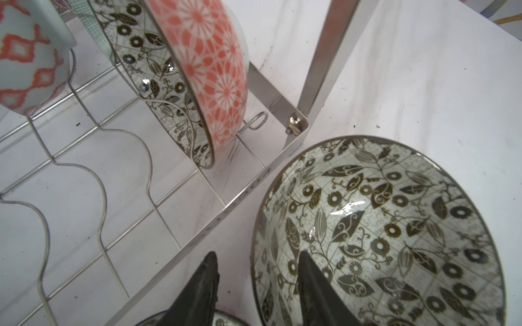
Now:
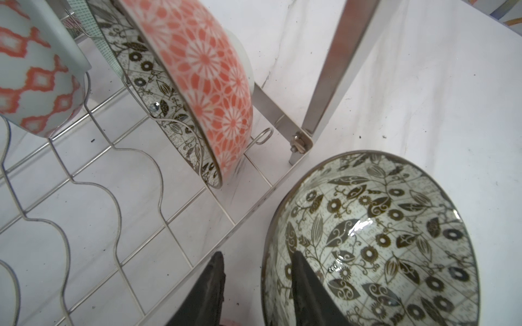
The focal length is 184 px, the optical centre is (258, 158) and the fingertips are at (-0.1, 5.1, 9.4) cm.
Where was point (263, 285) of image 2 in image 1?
[252, 271]
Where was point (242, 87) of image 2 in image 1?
[237, 55]
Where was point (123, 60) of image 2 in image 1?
[111, 34]
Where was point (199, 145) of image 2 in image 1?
[191, 128]
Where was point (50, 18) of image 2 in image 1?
out of view
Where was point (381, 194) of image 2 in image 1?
[381, 181]
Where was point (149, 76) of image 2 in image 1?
[139, 53]
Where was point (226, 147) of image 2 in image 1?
[219, 117]
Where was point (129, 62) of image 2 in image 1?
[117, 36]
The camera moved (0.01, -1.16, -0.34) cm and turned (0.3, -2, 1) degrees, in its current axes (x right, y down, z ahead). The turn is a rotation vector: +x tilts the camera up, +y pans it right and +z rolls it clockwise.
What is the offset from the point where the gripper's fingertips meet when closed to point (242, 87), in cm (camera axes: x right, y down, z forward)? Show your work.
In image 1: (237, 55)
Lens distortion: small
With the camera's turn undone = (237, 55) rotated by (-0.3, 2, -1) degrees = (242, 57)
Disparity in y = 57 - 87 = -30 px
Pixels from centre = 57 - 158 = -101 px
Depth = (focal length * move down - pixels from centre * move ahead) / disparity = (184 * (-1.16) - (-101) * (-0.34)) / (-30) = (-213.44 - 34.34) / (-30) = -247.78 / (-30) = 8.3 cm
Right of the camera ~ -0.7 cm
Down from the camera ~ -3.0 cm
From the fingertips = (right, down, depth) - fingertips = (-0.7, -3.0, 8.3) - (-0.1, 5.1, 9.4) = (-0.6, -8.1, -1.1) cm
If I closed now, would that point be between the fingertips? no
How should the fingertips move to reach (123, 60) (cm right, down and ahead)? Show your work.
In image 1: (111, 34)
Lens distortion: small
With the camera's turn undone = (111, 34) rotated by (-0.3, 2, -1) degrees = (120, 41)
Disparity in y = 41 - 60 = -19 px
Pixels from centre = 41 - 158 = -117 px
Depth = (focal length * move down - pixels from centre * move ahead) / disparity = (184 * (-1.16) - (-117) * (-0.34)) / (-19) = (-213.44 - 39.78) / (-19) = -253.22 / (-19) = 13.3 cm
Right of the camera ~ -9.8 cm
Down from the camera ~ -6.6 cm
From the fingertips = (right, down, depth) - fingertips = (-9.8, -6.6, 13.3) - (-0.1, 5.1, 9.4) = (-9.7, -11.7, 3.9) cm
If I closed now, would that point be between the fingertips? no
